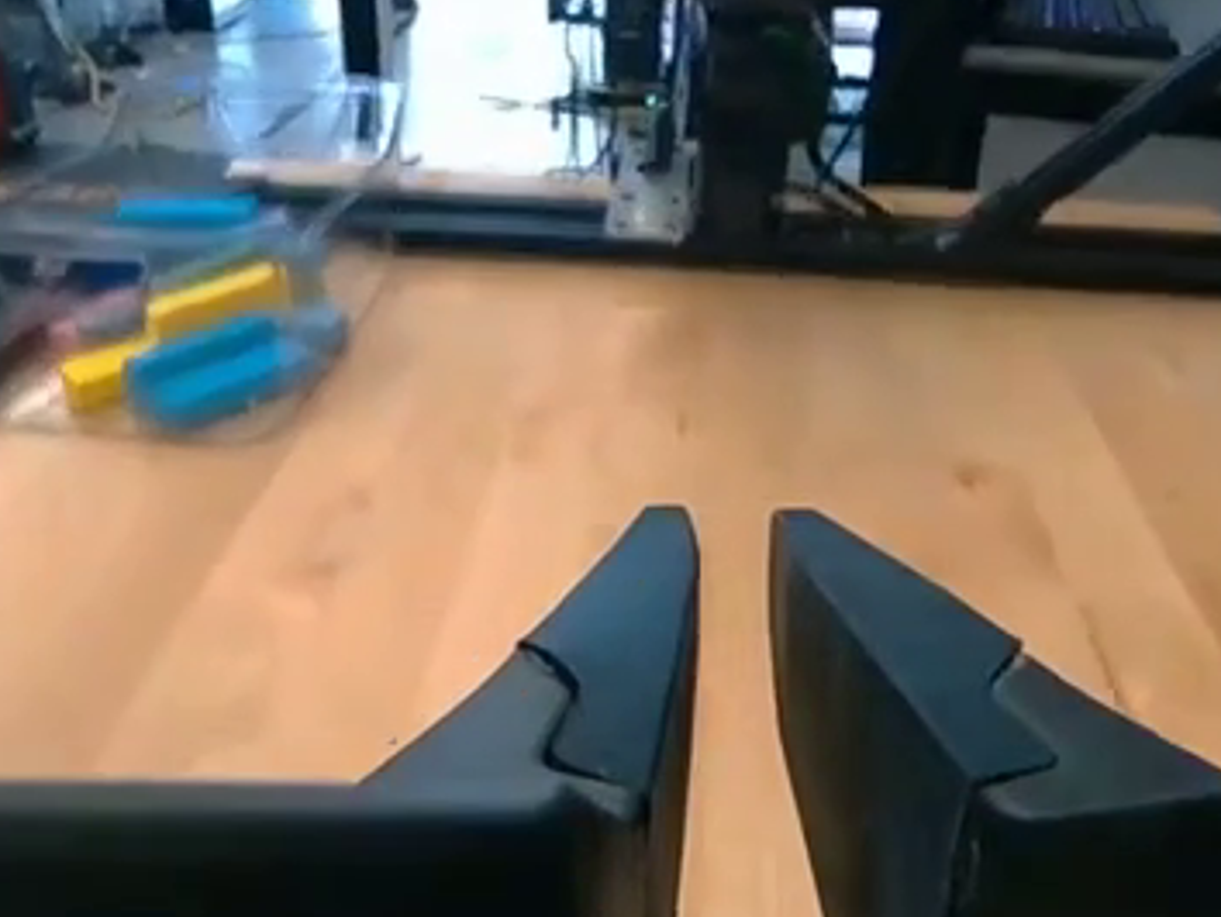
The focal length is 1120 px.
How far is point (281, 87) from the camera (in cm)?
410.4
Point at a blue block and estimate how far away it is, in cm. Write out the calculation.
Pixel: (191, 401)
Endpoints: (143, 413), (311, 362)
Size in the image = √((311 − 143)² + (413 − 362)²) = 176 px
True size ≈ 8.1 cm
Distance = focal length × true size ÷ size in the image = 1120 × 8.1 ÷ 176 = 51.5 cm
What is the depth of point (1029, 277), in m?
0.690
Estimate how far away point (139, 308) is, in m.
0.552
